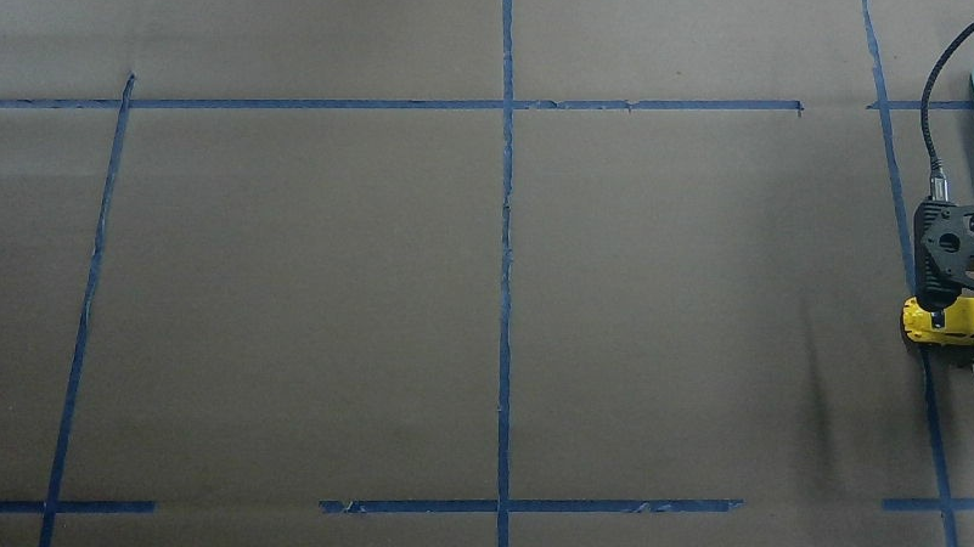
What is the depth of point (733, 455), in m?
0.771
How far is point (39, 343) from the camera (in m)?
0.801
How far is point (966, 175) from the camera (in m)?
0.870
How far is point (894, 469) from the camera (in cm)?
76.8
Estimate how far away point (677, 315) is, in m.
0.820
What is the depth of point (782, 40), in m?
0.929
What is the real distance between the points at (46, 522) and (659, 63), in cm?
72.9
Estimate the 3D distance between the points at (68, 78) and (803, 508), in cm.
84.9
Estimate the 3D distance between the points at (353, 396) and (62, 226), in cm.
34.5
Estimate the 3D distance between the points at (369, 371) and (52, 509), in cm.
29.7
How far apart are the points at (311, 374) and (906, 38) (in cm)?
72.0
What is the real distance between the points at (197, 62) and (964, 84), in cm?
81.9
